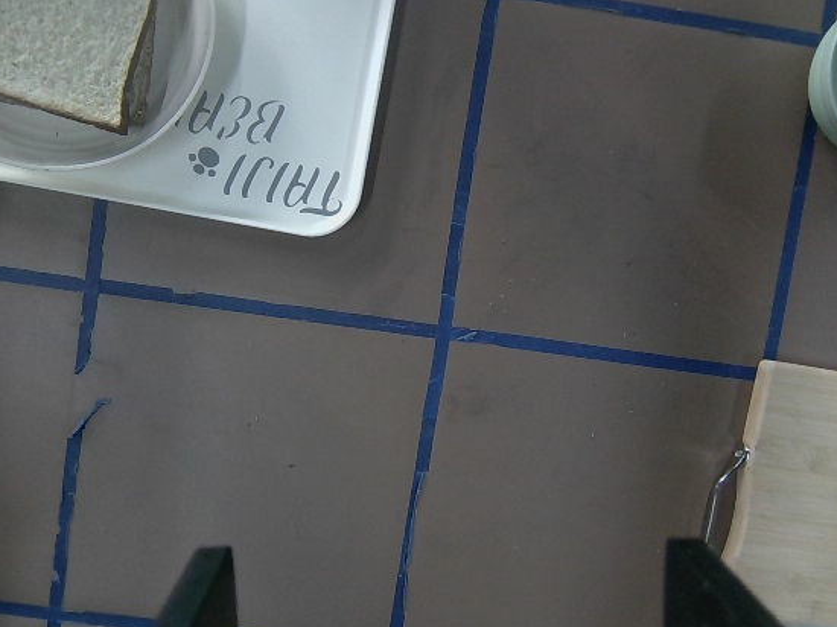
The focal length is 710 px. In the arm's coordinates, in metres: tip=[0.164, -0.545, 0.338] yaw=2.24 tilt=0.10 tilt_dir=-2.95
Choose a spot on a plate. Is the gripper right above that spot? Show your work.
Plate: at (22, 136)
Spot straight below the gripper: (390, 374)
Offset right in the image ≈ -0.244 m
Offset up in the image ≈ 0.169 m
Image right, in the arm's axes = (cos(yaw), sin(yaw)) = (cos(2.24), sin(2.24)) = (-0.620, 0.784)
Image up, in the arm's axes = (-sin(yaw), cos(yaw)) = (-0.784, -0.620)
Move = offset right × image right + offset up × image up = -0.244 × (-0.620, 0.784) + 0.169 × (-0.784, -0.620) = (0.019, -0.296) m
New position = tip + move = (0.164, -0.545) + (0.019, -0.296) = (0.183, -0.841) m
Length of the move = √(0.019² + (-0.296)²) = 0.297 m
Lined up (within 0.02 m)? 0.297 ≥ 0.02, so no
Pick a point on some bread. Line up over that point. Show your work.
Bread: at (52, 28)
Spot straight below the gripper: (390, 374)
Offset right in the image ≈ -0.204 m
Offset up in the image ≈ 0.225 m
Image right, in the arm's axes = (cos(yaw), sin(yaw)) = (cos(2.24), sin(2.24)) = (-0.620, 0.784)
Image up, in the arm's axes = (-sin(yaw), cos(yaw)) = (-0.784, -0.620)
Move = offset right × image right + offset up × image up = -0.204 × (-0.620, 0.784) + 0.225 × (-0.784, -0.620) = (-0.050, -0.299) m
New position = tip + move = (0.164, -0.545) + (-0.050, -0.299) = (0.114, -0.844) m
Length of the move = √((-0.050)² + (-0.299)²) = 0.303 m
Already lined up (within 0.02 m)? 0.303 ≥ 0.02, so no
